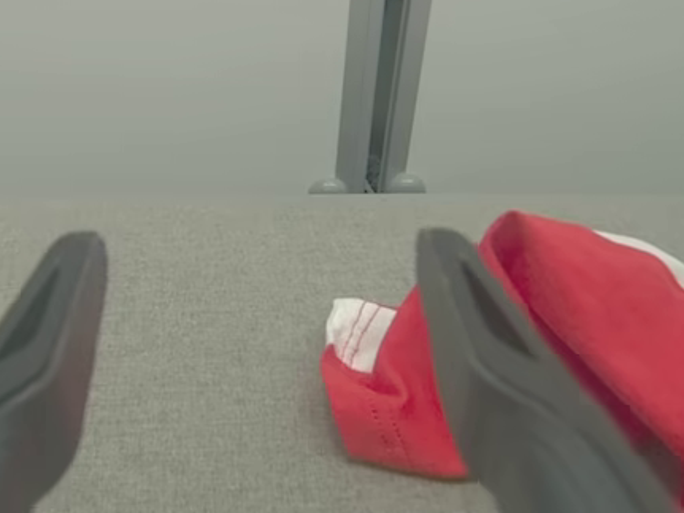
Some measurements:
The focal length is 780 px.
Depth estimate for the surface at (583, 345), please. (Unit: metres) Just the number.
0.238
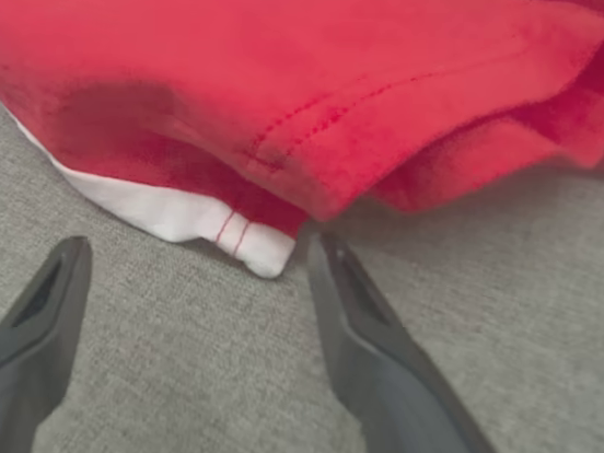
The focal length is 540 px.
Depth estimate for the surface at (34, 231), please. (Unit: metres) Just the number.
0.133
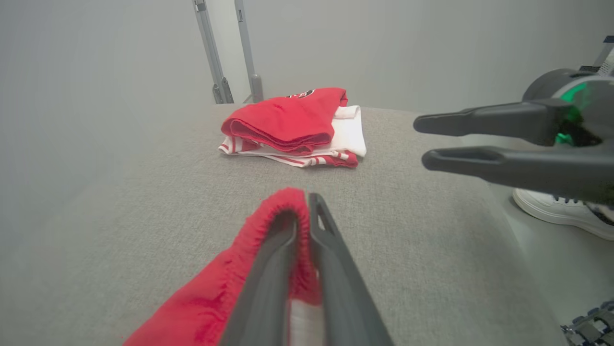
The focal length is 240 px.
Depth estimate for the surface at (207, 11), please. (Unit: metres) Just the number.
0.769
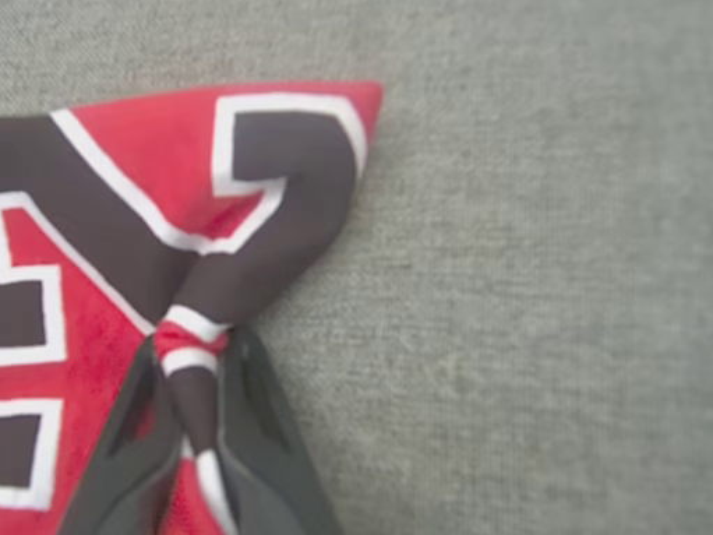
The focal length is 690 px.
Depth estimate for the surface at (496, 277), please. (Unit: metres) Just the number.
0.088
